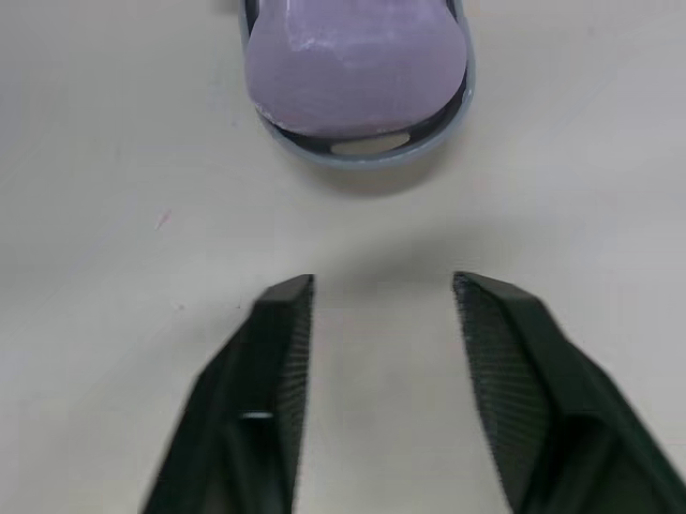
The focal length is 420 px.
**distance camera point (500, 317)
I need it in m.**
That's 0.074 metres.

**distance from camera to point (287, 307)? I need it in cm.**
It's about 7.5 centimetres away.

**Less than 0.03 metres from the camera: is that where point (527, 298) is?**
no

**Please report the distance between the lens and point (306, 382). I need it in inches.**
2.7 inches.

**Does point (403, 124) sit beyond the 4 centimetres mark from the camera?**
yes

